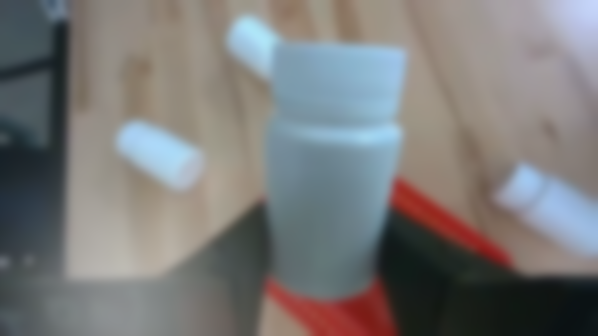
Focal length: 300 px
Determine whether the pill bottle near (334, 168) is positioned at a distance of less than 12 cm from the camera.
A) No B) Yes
B)
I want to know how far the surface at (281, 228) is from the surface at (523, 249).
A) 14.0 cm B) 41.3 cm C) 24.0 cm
C)
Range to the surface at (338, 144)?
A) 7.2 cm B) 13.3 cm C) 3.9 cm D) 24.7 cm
A)
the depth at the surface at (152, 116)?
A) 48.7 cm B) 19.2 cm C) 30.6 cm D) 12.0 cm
C)
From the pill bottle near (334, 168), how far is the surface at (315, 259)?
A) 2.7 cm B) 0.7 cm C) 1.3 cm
A)
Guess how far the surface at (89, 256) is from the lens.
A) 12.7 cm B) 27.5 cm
B)
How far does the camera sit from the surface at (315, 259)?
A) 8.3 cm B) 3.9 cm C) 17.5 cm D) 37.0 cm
A)
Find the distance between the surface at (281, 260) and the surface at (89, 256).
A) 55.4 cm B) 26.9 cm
B)
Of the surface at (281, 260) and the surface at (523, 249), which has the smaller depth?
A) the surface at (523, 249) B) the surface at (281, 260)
B)
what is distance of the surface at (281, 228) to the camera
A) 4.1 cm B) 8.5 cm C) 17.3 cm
B)
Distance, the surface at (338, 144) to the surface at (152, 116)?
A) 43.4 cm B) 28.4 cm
B)
